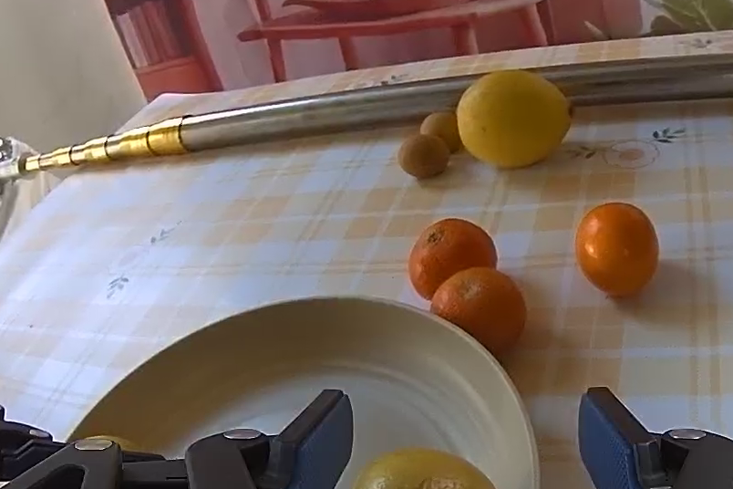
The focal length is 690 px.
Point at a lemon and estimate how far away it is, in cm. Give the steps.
Position in the image: (514, 117)
Opposite edges: (457, 119), (570, 119)
Span in pixels = 570 - 457 = 113 px
True span ≈ 6.2 cm
Depth = focal length * true span / span in pixels = 690 * 6.2 / 113 = 37.9 cm
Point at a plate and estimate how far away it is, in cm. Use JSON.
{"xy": [418, 380], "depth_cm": 25.9}
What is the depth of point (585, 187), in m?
0.36
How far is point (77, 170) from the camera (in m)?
0.58
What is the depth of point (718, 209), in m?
0.32
